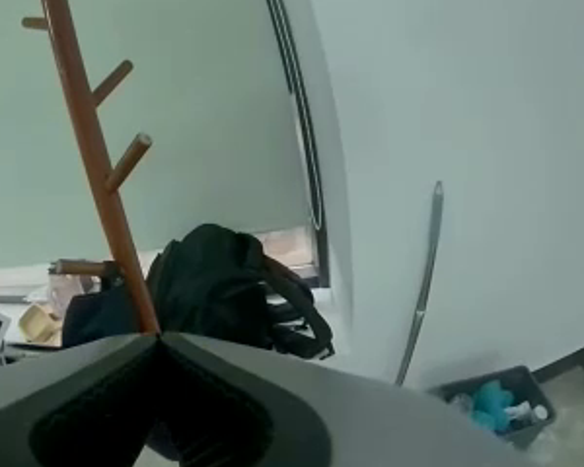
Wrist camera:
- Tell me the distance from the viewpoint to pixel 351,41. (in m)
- It's 0.487 m away.
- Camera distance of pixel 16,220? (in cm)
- Around 69.9 cm.
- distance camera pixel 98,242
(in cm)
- Roughly 78.1 cm.
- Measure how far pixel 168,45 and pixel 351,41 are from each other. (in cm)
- Just about 44.2 cm.
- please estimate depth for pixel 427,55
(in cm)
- It's roughly 51.7 cm from the lens.
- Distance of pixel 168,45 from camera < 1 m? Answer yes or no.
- Yes
